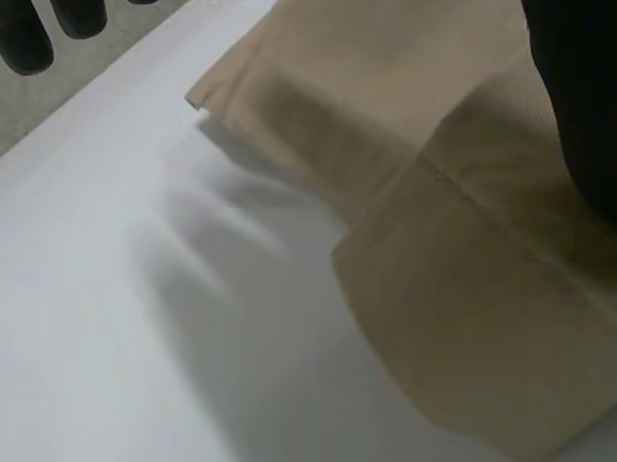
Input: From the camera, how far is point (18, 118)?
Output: 57 centimetres
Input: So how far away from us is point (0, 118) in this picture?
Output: 56 centimetres
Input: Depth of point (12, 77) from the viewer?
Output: 56 centimetres
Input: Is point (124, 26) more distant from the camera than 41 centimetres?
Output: Yep
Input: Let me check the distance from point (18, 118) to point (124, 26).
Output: 15 centimetres
